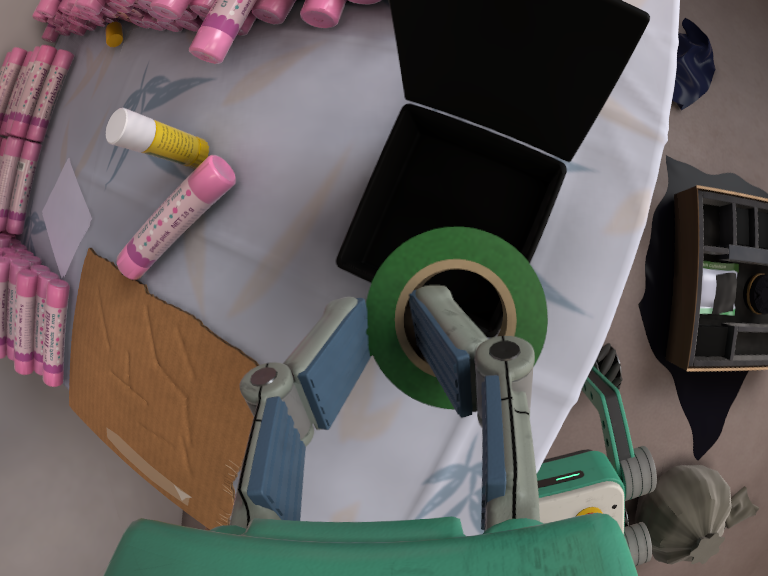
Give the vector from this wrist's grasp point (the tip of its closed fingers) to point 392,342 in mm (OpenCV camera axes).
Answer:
(1, 3, 3)

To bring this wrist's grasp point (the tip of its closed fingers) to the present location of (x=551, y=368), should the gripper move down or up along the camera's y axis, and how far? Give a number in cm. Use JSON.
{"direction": "down", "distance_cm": 2.9}

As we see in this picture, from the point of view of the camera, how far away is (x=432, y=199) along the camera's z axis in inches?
7.92

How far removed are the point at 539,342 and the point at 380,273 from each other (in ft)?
0.191

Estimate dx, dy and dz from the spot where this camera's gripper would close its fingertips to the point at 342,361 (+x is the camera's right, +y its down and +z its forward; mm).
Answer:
(-15, 6, -13)

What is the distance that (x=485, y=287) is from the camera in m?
0.197

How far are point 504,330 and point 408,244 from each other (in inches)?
1.73

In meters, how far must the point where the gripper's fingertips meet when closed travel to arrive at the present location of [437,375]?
0.022

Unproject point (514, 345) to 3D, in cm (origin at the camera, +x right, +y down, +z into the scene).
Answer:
(3.2, 1.4, 8.9)

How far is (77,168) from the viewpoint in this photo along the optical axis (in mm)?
286

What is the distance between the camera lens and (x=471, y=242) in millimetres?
121

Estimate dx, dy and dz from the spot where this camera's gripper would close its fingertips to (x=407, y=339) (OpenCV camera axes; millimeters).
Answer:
(6, 2, 2)

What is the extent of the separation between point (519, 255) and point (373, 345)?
5.8 centimetres

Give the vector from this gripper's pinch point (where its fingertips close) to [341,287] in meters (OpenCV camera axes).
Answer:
(-0.027, -0.016, 0.094)

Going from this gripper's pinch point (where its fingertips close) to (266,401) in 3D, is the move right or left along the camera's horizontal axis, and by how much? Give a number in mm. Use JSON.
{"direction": "left", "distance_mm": 31}

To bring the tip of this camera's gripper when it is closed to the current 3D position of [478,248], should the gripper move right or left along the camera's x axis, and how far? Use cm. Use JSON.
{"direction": "right", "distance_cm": 2.8}

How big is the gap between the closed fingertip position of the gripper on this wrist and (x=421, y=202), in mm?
100

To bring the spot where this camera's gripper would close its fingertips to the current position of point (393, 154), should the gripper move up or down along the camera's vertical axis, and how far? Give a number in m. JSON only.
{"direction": "up", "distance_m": 0.082}

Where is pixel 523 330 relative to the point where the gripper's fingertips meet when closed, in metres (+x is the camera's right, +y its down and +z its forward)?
(0.043, -0.002, -0.008)

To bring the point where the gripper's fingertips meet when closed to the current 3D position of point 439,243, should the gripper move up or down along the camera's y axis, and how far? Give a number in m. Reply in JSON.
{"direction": "up", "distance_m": 0.030}
